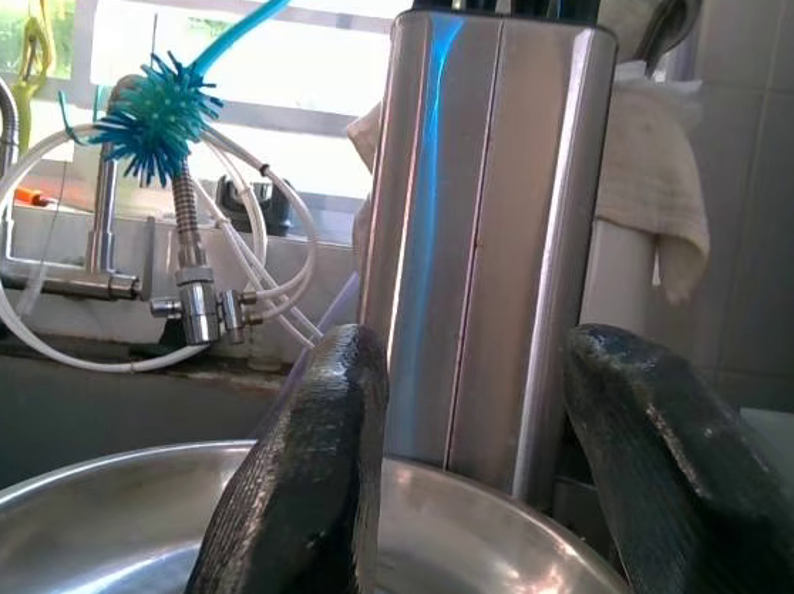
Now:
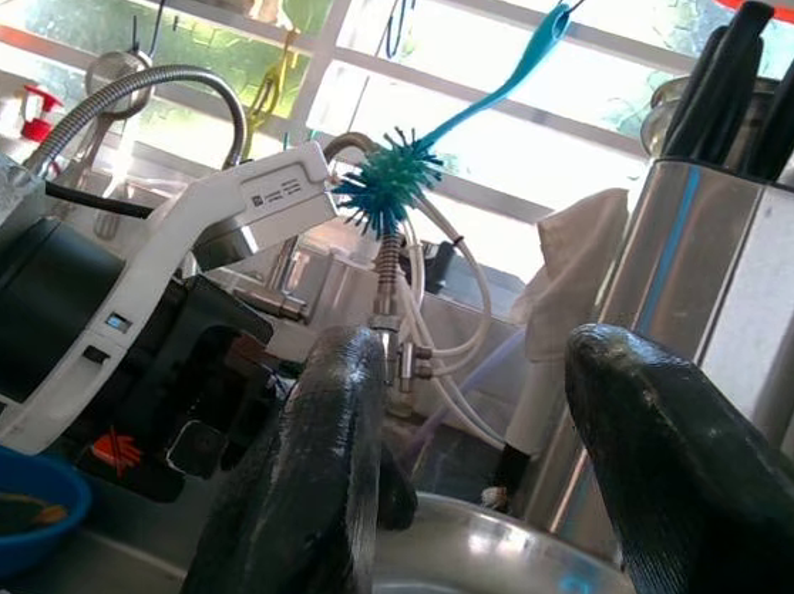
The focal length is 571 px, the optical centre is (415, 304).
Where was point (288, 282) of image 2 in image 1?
[111, 259]
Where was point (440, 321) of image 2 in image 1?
[293, 264]
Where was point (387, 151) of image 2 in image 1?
[144, 82]
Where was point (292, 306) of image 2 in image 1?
[121, 284]
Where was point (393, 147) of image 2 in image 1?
[149, 76]
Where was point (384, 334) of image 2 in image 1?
[196, 287]
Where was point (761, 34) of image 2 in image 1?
out of view
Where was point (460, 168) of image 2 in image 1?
[274, 95]
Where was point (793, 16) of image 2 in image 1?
out of view
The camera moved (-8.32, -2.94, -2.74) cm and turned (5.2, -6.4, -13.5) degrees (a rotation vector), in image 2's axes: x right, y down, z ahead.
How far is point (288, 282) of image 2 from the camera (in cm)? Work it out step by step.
Match in image 1: (111, 259)
Lens distortion: small
Corrected for the turn = (111, 259) rotated by (-5.2, 6.4, 13.5) degrees = (202, 253)
Disparity in x = 202 - 288 = -86 px
Pixels from centre = 202 - 415 = -213 px
Depth = (focal length * move right - pixels from centre * move ahead) / disparity = (571 * (-8.32) - (-213) * (-2.74)) / (-86) = (-4750.72 - 583.62) / (-86) = -5334.34 / (-86) = 62.0 cm
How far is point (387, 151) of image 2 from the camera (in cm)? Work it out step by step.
Match in image 1: (144, 82)
Lens distortion: small
Corrected for the turn = (144, 82) rotated by (-5.2, 6.4, 13.5) degrees = (274, 102)
Disparity in x = 274 - 387 = -113 px
Pixels from centre = 274 - 415 = -141 px
Depth = (focal length * move right - pixels from centre * move ahead) / disparity = (571 * (-8.32) - (-141) * (-2.74)) / (-113) = (-4750.72 - 386.34) / (-113) = -5137.06 / (-113) = 45.5 cm
